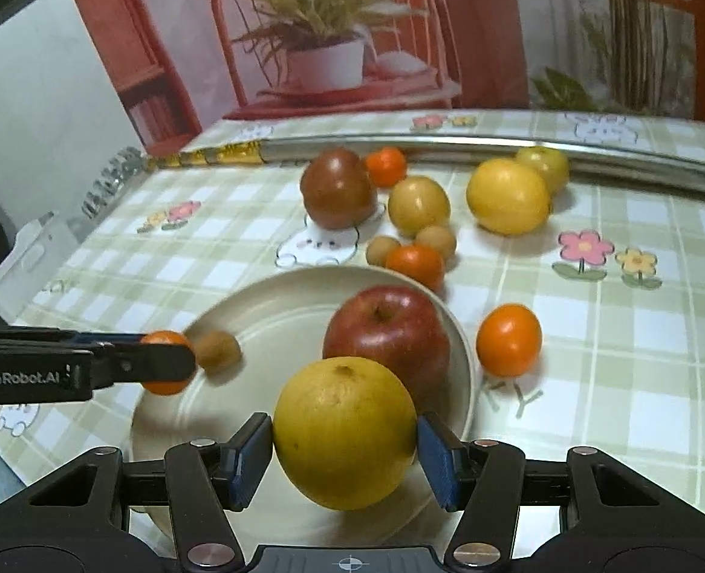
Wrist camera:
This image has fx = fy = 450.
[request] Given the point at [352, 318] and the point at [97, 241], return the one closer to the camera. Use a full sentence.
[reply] The point at [352, 318] and the point at [97, 241] differ in depth, and the closer of them is the point at [352, 318].
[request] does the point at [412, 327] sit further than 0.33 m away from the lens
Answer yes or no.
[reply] no
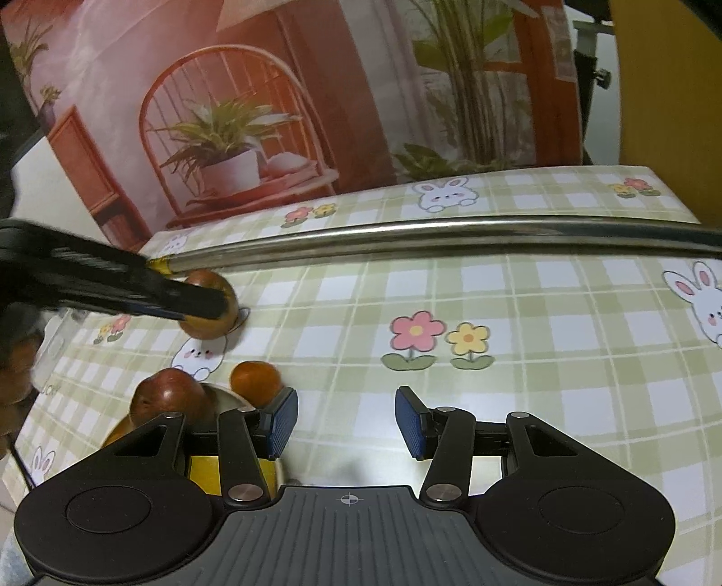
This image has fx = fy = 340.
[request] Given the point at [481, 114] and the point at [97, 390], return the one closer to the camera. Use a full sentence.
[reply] The point at [481, 114] and the point at [97, 390] differ in depth, and the closer of them is the point at [97, 390].
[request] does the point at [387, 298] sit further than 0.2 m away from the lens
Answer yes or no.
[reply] yes
